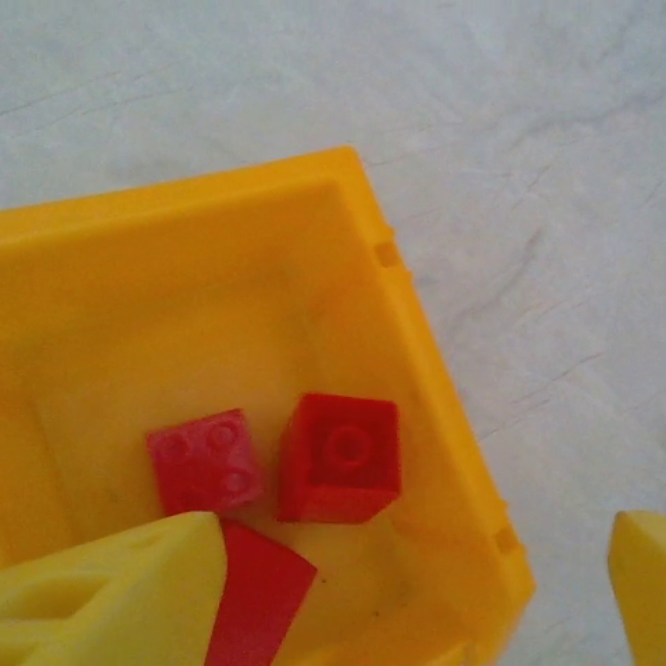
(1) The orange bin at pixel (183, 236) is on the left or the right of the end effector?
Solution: left
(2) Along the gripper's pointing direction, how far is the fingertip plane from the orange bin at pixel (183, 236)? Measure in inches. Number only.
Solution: 3.1
